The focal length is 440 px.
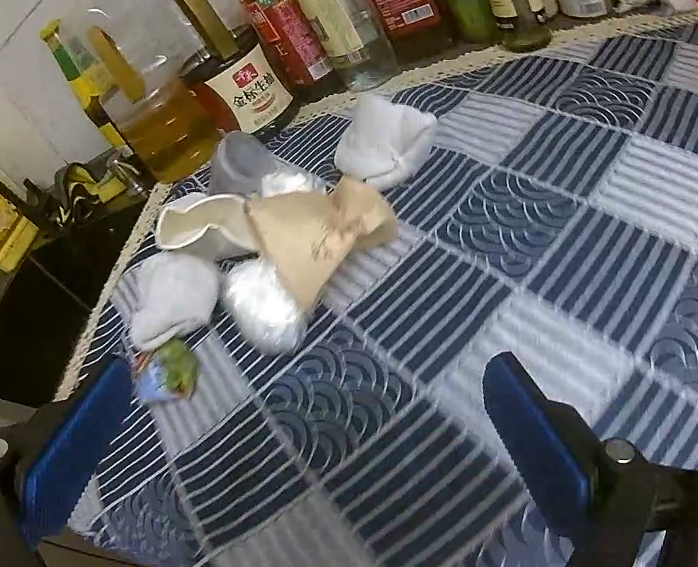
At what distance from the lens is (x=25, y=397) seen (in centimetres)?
62.2

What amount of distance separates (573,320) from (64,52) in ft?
2.073

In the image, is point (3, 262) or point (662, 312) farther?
point (3, 262)

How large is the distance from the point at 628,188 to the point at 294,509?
265mm

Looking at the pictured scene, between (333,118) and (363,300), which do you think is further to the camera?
(333,118)

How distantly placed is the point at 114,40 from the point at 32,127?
39.0 cm

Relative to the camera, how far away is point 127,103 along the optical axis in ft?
1.390

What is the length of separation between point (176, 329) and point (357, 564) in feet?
0.657

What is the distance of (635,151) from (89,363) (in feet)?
1.572

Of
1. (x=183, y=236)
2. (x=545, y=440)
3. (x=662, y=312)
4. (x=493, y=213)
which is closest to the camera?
(x=545, y=440)

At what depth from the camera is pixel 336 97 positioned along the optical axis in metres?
0.451

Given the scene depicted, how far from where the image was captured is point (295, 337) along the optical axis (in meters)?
0.251

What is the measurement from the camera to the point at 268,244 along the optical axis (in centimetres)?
23.8

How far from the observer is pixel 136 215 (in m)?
0.550

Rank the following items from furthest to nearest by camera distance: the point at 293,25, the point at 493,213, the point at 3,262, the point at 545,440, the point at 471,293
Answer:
the point at 3,262 > the point at 293,25 > the point at 493,213 > the point at 471,293 > the point at 545,440

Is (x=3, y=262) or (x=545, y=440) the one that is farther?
(x=3, y=262)

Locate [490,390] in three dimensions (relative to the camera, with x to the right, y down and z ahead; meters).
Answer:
(0.040, 0.030, 0.115)

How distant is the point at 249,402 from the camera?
10.22 inches

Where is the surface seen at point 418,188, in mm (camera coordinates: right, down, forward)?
(51, -68, 309)

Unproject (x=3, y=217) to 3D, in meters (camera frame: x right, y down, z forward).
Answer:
(-0.660, -0.112, 0.635)

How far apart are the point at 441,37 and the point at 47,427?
46.7 centimetres

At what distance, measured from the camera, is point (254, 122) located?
1.432 feet

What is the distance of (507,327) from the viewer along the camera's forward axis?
0.714ft
